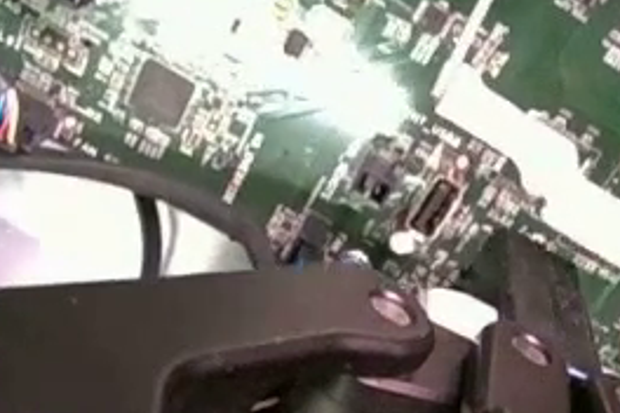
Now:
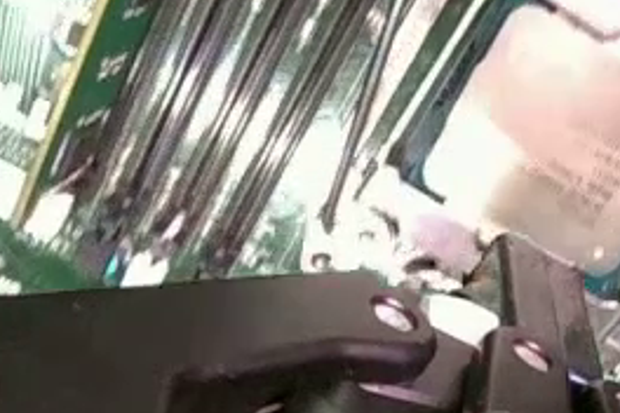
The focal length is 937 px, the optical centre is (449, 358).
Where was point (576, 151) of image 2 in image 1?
out of view
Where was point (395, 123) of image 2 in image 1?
out of view
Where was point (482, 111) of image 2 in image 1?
out of view
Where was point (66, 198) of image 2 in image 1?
out of view
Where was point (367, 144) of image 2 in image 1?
out of view
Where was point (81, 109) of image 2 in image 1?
out of view
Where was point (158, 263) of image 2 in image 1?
out of view
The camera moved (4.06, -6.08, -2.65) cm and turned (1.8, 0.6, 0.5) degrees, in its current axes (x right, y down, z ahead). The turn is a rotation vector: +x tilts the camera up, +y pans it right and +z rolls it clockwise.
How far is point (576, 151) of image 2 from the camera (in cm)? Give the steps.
In image 1: out of view, so can't triangulate
Depth by eye ≈ 17.2 cm
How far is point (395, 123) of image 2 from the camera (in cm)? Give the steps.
In image 1: out of view, so can't triangulate
Depth by eye ≈ 17.6 cm
